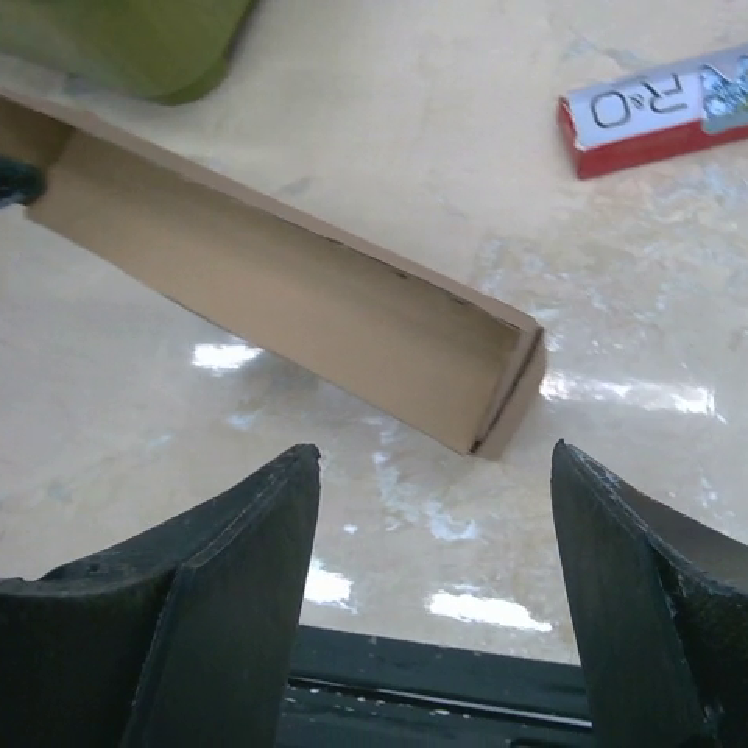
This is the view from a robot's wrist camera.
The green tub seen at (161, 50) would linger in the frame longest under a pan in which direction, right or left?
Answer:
Left
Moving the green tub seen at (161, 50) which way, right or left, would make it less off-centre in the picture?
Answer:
Right
